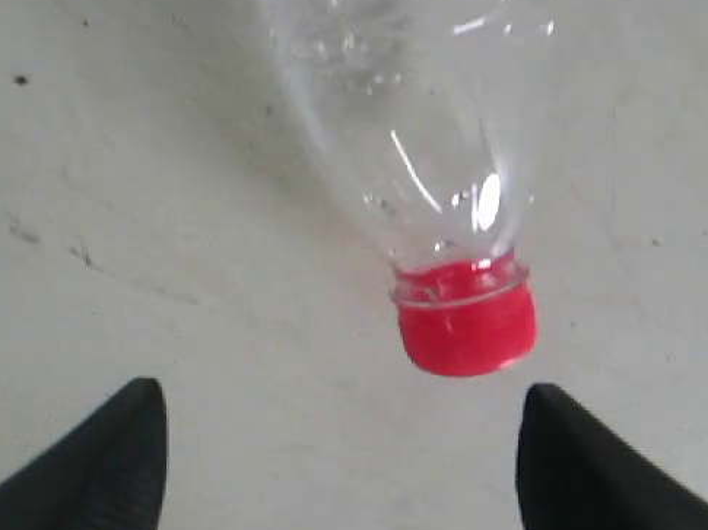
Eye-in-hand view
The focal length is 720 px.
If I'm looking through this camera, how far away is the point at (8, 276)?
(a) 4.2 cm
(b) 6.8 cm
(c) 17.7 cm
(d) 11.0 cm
(c)
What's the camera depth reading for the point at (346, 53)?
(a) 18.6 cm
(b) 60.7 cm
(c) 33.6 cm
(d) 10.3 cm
(a)
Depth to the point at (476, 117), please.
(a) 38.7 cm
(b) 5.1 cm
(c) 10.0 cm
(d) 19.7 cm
(d)
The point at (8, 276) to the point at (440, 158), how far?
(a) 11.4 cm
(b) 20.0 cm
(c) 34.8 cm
(a)
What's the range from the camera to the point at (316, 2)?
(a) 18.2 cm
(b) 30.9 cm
(a)
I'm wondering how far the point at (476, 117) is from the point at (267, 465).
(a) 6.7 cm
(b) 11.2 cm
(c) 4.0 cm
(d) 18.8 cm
(b)
